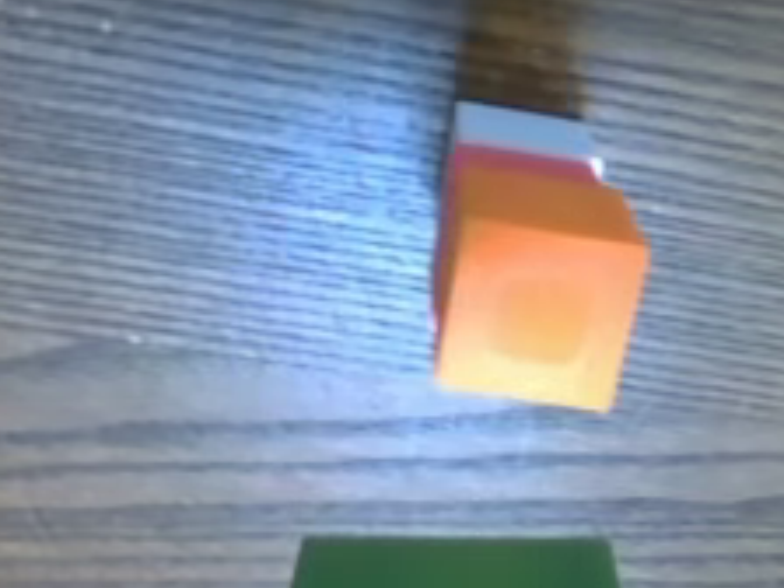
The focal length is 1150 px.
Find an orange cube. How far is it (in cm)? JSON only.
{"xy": [544, 253], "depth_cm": 15.5}
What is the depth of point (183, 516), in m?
0.260
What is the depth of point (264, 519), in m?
0.262
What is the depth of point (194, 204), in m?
0.229
